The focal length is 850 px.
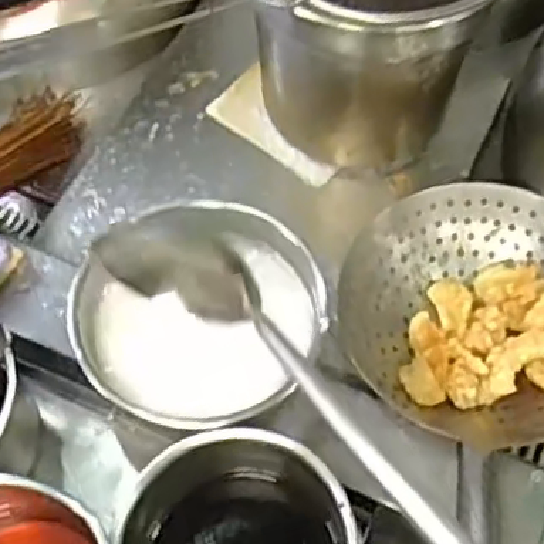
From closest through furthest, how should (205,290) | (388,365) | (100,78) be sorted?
(205,290)
(388,365)
(100,78)

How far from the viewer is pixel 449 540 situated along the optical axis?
44.8 cm

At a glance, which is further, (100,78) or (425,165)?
(100,78)

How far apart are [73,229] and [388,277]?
11.56 inches

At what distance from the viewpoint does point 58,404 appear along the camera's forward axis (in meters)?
0.69

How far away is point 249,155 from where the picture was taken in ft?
2.69

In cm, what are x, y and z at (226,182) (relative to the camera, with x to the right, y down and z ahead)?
(-4.3, -8.6, 81.0)

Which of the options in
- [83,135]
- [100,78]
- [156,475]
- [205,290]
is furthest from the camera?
[100,78]

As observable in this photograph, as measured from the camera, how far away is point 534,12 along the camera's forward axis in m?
0.89

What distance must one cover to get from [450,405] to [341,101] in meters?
0.28

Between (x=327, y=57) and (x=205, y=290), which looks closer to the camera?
(x=205, y=290)

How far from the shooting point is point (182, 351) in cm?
66.2

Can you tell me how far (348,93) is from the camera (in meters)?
0.73

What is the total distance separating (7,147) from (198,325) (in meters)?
0.28

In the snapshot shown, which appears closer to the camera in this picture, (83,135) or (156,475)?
(156,475)

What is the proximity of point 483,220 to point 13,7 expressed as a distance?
1.665ft

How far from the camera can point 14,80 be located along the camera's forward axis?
89.0 centimetres

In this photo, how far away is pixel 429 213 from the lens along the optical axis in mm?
734

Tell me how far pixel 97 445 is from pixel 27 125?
328 mm

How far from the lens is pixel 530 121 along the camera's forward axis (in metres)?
0.80

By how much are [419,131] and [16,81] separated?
424 mm

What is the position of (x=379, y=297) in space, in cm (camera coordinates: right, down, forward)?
(9.2, 2.2, 72.0)

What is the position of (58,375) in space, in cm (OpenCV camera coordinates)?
(-17.4, 8.4, 69.5)
